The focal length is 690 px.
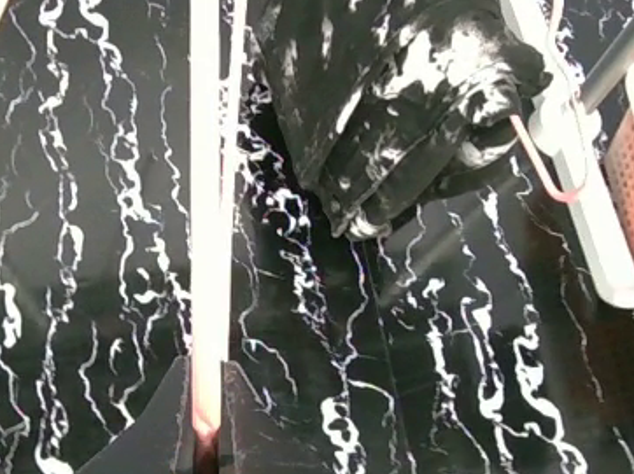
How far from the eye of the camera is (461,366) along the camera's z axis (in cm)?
57.6

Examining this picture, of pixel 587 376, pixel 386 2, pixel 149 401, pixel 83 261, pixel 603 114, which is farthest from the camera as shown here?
pixel 603 114

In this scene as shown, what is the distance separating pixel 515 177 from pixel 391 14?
0.31 meters

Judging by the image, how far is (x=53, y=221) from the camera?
1.820 feet

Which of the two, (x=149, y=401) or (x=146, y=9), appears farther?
(x=146, y=9)

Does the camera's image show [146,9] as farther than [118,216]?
Yes

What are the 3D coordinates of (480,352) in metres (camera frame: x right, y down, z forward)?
(0.134, 0.097, 0.585)

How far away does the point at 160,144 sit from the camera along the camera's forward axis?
60.8 cm

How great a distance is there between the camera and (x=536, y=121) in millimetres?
686

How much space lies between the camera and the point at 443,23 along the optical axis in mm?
392

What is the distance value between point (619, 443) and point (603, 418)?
0.86 inches

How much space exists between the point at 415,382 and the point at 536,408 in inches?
4.01

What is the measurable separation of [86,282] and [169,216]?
0.09 meters

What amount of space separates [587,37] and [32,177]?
58.1 centimetres

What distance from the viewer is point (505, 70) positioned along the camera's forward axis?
0.38 meters

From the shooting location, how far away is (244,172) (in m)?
0.61

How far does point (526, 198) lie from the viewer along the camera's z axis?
663mm

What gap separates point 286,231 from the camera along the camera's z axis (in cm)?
59.6

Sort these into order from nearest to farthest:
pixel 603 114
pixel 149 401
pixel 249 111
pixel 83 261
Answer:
pixel 149 401, pixel 83 261, pixel 249 111, pixel 603 114

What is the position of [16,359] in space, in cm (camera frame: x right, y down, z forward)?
(-23.3, 9.5, 49.9)

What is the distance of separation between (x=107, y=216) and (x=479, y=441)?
356mm

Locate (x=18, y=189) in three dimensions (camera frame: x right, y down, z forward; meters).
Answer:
(-0.255, -0.041, 0.561)

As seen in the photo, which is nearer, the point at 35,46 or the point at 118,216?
the point at 118,216
